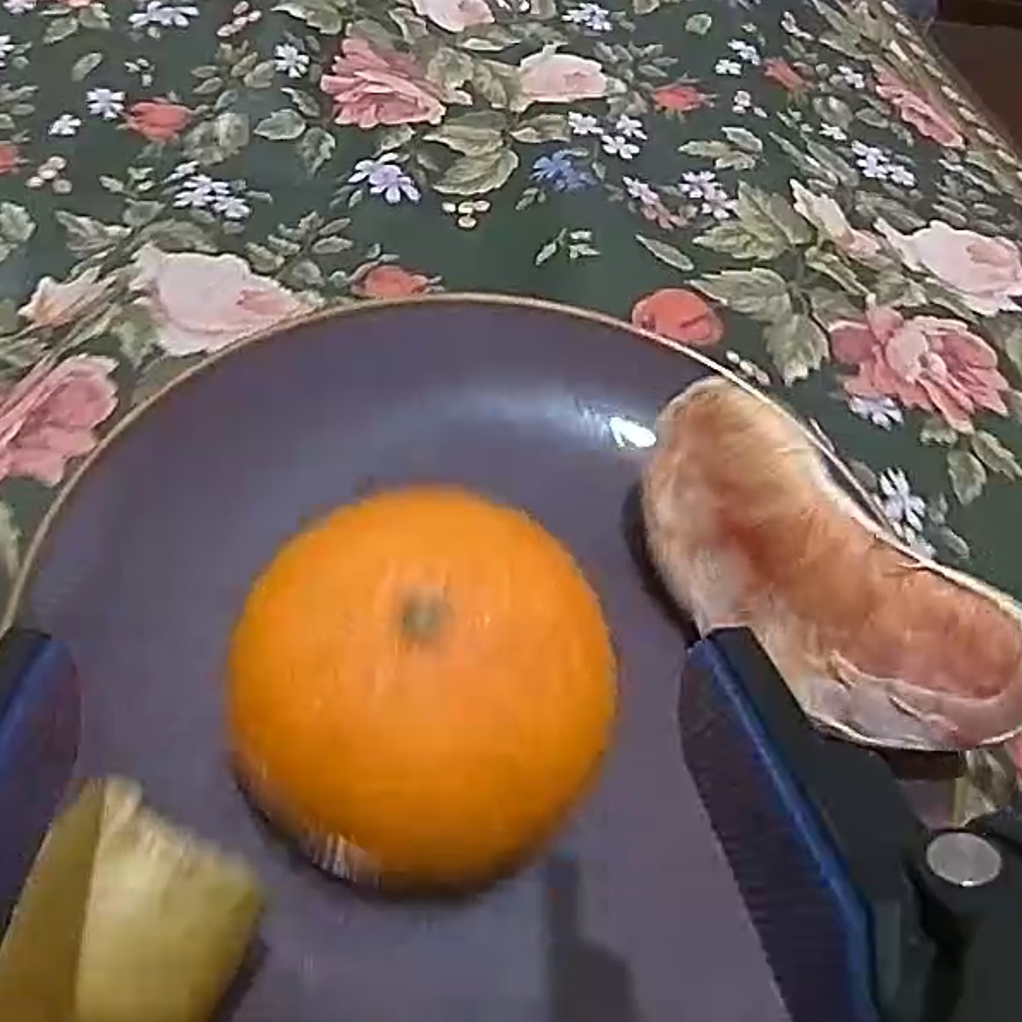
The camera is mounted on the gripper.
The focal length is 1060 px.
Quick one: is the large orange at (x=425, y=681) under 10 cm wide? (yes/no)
Yes
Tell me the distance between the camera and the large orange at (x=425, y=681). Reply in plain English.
I'd say 15.4 cm.
